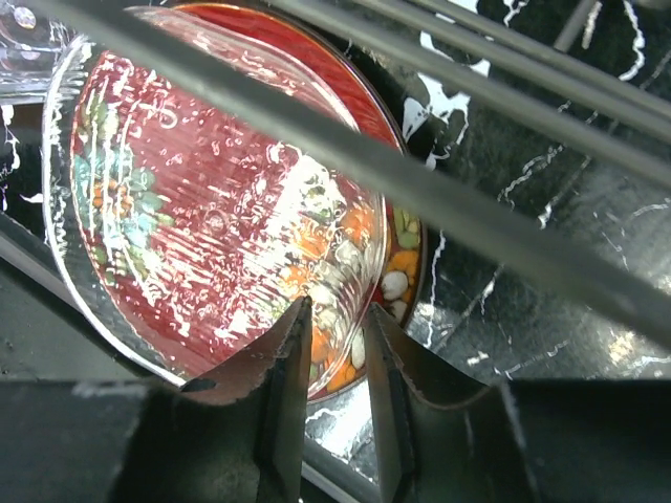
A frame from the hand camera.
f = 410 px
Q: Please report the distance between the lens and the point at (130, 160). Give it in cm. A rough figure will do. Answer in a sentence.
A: The camera is separated from the point at (130, 160) by 17 cm.
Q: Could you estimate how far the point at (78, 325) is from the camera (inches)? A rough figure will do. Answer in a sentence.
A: The camera is separated from the point at (78, 325) by 10 in.
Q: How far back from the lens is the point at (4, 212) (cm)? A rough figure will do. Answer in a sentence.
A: The depth of the point at (4, 212) is 24 cm.
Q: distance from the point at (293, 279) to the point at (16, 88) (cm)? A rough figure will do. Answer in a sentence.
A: The real-world distance between the point at (293, 279) and the point at (16, 88) is approximately 15 cm.
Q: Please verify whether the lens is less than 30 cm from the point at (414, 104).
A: Yes
